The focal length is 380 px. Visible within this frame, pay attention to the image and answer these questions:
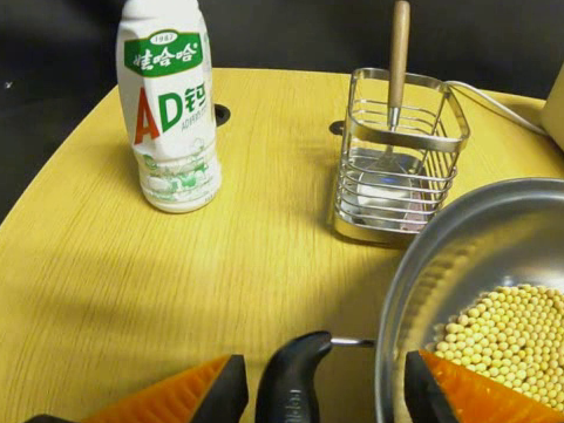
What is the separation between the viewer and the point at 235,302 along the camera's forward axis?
8.55 inches

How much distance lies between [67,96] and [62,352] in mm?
505

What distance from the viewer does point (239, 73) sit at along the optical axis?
47.6 centimetres

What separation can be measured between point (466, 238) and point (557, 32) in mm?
638

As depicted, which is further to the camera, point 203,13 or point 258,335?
point 203,13

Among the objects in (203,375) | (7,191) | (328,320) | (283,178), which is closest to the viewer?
(203,375)

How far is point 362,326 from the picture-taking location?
20.7 cm

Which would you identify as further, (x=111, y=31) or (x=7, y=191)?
(x=7, y=191)

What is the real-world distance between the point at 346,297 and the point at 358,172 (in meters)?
0.090

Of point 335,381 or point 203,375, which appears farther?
point 335,381

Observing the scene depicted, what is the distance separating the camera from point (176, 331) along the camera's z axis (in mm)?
198

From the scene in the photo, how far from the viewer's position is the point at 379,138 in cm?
19.5

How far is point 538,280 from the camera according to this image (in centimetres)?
20.6

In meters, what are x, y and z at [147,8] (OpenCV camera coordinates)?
(-0.076, -0.120, 0.166)

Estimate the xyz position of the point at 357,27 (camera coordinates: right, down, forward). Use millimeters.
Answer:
(109, -324, 518)

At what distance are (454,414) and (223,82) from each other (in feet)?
1.508

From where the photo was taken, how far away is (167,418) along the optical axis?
0.300ft

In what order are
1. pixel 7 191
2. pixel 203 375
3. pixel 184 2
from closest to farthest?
pixel 203 375 → pixel 184 2 → pixel 7 191

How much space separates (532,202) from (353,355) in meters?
0.144

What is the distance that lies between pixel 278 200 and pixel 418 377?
0.636 feet

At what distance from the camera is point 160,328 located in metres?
0.198

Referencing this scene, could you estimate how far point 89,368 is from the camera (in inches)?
6.75

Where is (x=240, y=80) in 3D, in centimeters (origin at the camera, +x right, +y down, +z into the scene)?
(-5.7, -18.9, 46.0)
